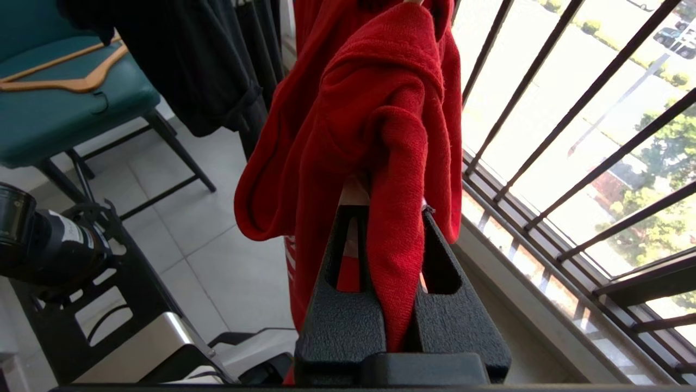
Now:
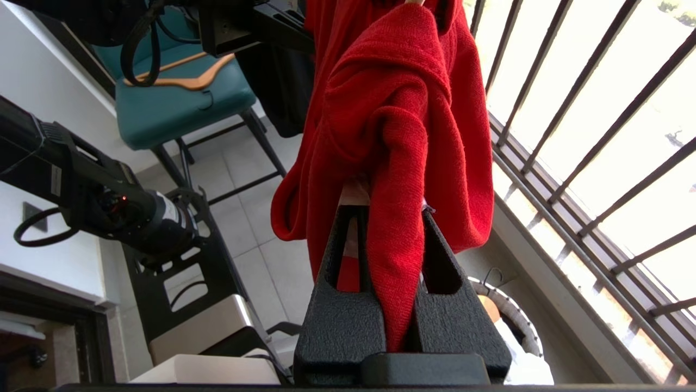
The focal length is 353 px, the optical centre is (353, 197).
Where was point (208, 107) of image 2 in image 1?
[103, 110]
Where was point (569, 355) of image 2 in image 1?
[498, 310]
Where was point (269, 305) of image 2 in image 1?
[206, 317]
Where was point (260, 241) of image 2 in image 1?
[185, 252]
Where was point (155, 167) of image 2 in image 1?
[45, 186]
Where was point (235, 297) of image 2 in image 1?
[167, 315]
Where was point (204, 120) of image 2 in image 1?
[99, 125]
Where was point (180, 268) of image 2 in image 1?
[94, 295]
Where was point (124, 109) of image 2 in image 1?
out of view
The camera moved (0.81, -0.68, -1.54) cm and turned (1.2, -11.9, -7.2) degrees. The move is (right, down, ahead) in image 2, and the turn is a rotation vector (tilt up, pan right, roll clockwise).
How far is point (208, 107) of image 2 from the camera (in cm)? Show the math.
In image 1: (103, 110)
Lens distortion: small
Without the rotation = (103, 110) rotated by (-1.2, 11.9, 7.2) degrees = (211, 104)
Parallax in x = 211 - 208 = 3 px, too small to triangulate
Estimated depth ~ 106.1 cm
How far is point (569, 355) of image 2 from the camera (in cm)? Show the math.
In image 1: (498, 310)
Lens distortion: small
Without the rotation = (498, 310) rotated by (-1.2, 11.9, 7.2) degrees = (576, 356)
Parallax in x = 576 - 569 = 7 px, too small to triangulate
Estimated depth ~ 112.6 cm
